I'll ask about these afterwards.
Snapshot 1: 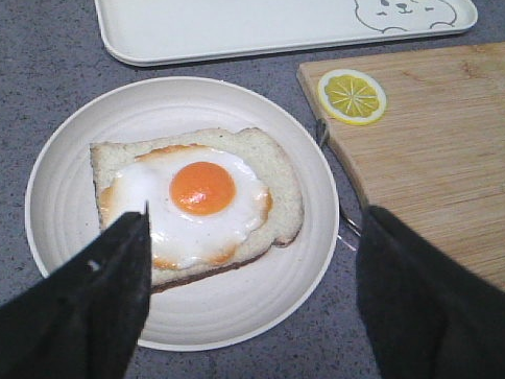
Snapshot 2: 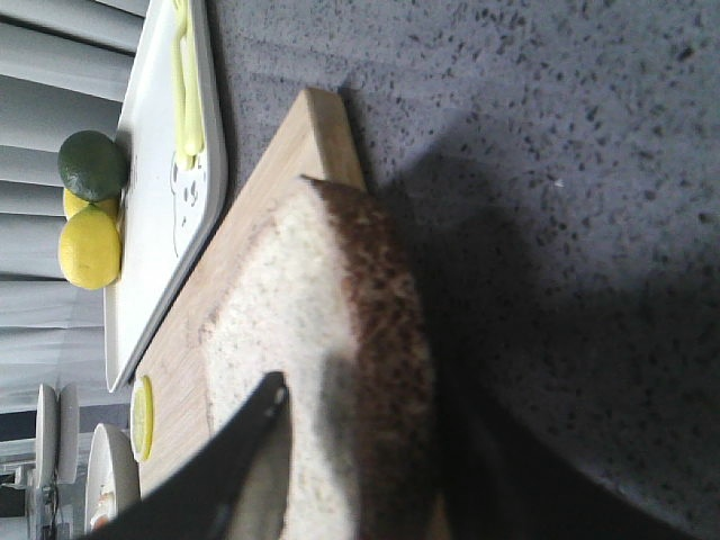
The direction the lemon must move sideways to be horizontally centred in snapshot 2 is right.
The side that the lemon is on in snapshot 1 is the right.
